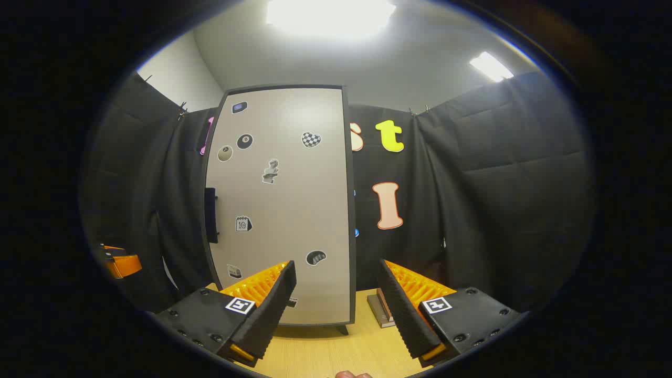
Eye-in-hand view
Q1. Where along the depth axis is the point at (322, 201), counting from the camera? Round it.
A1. 0.38 metres.

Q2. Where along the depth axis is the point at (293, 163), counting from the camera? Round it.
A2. 0.38 metres.

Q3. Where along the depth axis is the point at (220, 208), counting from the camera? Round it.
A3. 0.34 metres.

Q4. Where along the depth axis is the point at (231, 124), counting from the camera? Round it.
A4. 0.36 metres.

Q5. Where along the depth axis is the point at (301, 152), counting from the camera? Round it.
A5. 0.38 metres.

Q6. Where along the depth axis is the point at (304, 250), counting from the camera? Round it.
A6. 0.37 metres.

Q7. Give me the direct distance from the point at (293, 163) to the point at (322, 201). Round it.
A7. 0.12 metres.

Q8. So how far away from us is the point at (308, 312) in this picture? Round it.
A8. 0.35 metres.

